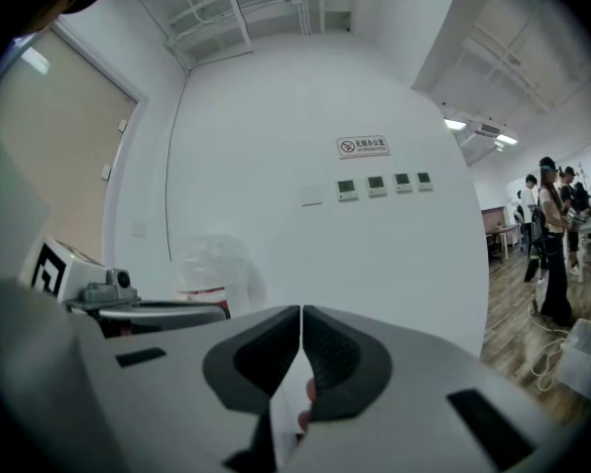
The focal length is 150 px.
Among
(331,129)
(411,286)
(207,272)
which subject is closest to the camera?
(207,272)

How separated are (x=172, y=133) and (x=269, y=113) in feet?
2.42

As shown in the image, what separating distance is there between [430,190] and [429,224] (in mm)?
168

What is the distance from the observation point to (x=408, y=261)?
54.4 cm

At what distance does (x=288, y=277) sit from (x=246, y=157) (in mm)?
598

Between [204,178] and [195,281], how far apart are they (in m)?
0.56

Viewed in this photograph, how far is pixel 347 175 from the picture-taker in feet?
1.99

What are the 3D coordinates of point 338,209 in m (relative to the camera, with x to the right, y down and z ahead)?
(0.176, -0.112, 0.601)

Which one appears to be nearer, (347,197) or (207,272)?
(207,272)

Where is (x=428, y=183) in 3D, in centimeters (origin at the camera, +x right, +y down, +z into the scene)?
(62.7, -25.0, 55.2)

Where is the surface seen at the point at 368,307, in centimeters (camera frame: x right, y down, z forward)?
(29.5, 28.9, 55.0)

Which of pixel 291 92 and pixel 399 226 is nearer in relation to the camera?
pixel 399 226

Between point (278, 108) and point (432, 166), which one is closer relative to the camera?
point (432, 166)

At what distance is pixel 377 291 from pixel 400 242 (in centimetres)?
22.7

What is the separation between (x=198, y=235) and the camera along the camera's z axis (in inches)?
26.28

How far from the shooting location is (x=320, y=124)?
2.120 feet

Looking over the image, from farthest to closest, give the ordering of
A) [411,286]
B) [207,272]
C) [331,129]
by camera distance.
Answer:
[331,129] > [411,286] > [207,272]

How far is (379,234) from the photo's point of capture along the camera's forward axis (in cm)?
57.1

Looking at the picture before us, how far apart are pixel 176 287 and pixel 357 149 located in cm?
89.2

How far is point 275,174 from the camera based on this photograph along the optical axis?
64.7cm

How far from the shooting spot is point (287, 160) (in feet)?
2.12

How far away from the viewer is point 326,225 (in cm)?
60.1

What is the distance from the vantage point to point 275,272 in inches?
24.00
